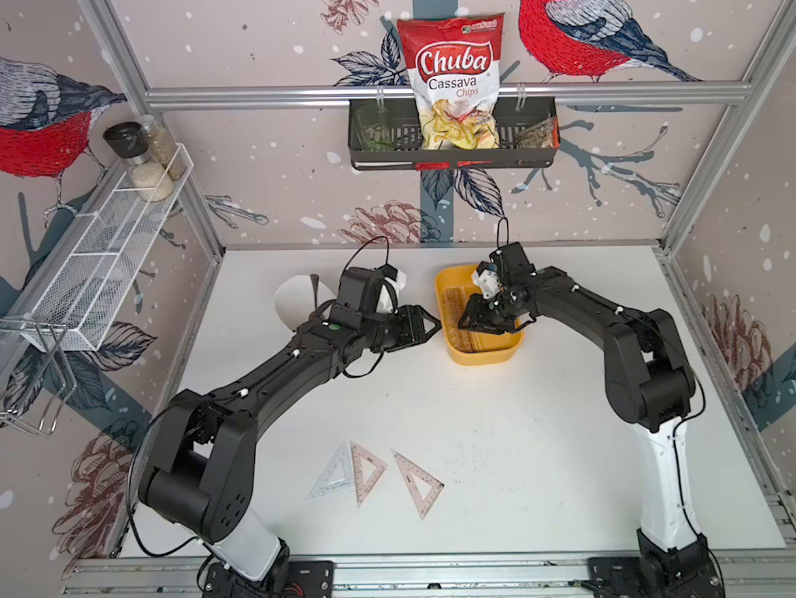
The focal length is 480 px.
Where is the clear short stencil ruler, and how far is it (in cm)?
(566, 500), 83.5 cm
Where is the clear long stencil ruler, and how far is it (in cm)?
(453, 468), 86.8 cm
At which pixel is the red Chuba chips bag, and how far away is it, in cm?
(457, 78), 83.3 cm
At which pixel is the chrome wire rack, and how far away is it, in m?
(31, 381), 0.710 m
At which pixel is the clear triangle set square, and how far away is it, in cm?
(325, 487), 85.0 cm
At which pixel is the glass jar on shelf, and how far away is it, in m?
(163, 145), 0.863 m
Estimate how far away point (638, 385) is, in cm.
58.5
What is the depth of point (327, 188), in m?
1.14
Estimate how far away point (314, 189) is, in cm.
115.2
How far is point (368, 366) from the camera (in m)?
0.77
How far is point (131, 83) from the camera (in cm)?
90.3
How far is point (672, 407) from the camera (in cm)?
61.6
